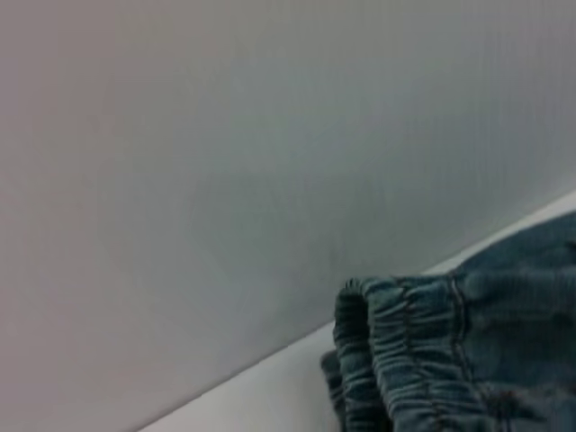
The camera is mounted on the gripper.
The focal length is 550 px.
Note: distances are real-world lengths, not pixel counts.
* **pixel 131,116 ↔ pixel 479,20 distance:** 16.0 centimetres
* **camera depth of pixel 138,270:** 25.9 centimetres
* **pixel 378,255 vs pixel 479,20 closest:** pixel 479,20
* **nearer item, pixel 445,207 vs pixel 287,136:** pixel 287,136
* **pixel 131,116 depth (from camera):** 21.3 centimetres
